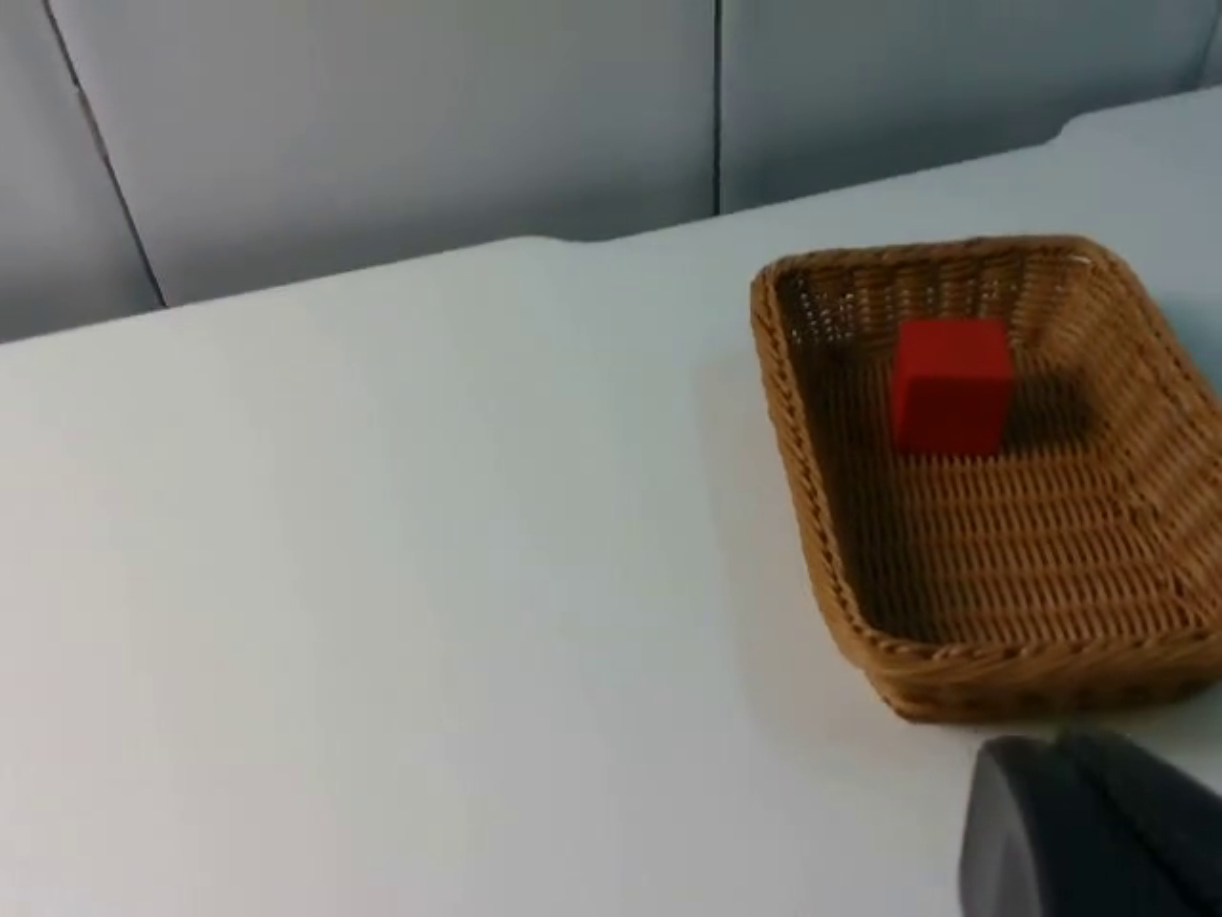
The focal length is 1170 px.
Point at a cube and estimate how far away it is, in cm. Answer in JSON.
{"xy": [949, 386], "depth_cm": 58.1}
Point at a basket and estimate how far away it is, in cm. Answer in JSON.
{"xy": [823, 497], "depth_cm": 51.8}
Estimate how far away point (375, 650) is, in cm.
55.0
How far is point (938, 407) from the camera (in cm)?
58.9
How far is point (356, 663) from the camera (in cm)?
54.5
